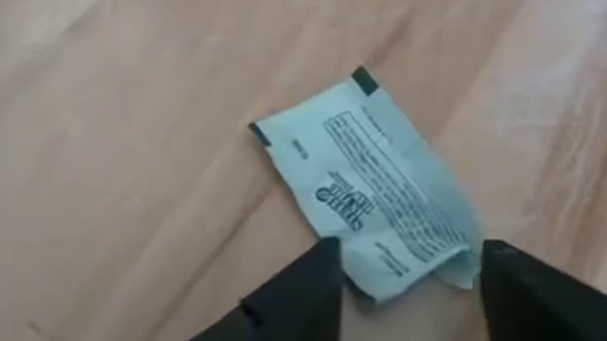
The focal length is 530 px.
Would the jaws have to travel up or down in the wrist-cam image to be aimed directly at the pale green packet at (x=366, y=176)?
Answer: up
How much lateral travel brings the tool tip in line with the pale green packet at (x=366, y=176)? I need it in millimetres.
Answer: 9 left
How deep is the pale green packet at (x=366, y=176) relative to the fingertips, in the gripper's pointing direction? I need it in millimetres.
Answer: 14
